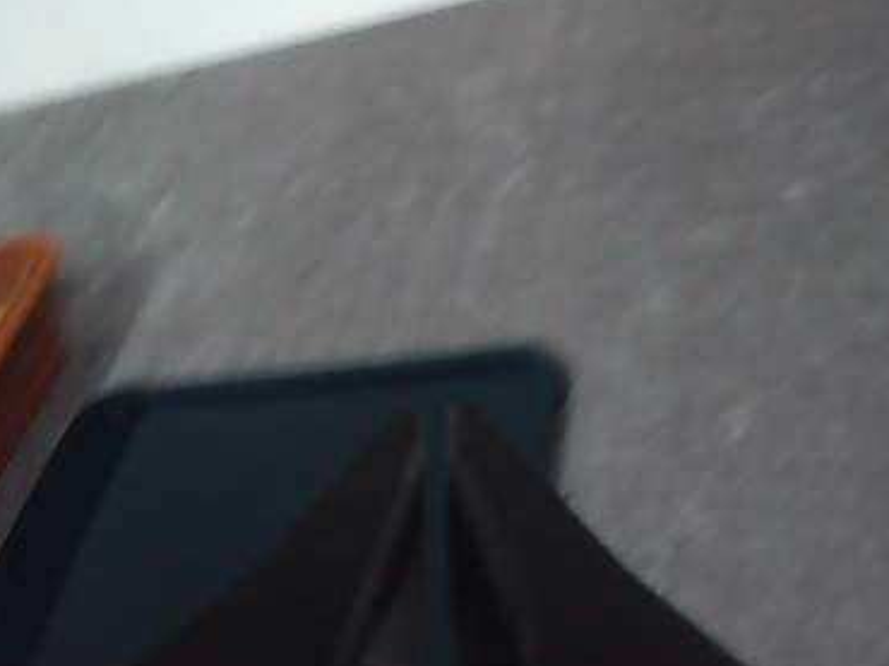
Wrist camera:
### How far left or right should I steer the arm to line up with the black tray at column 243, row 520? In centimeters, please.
left: 8.2

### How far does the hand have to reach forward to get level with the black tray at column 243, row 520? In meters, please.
0.284

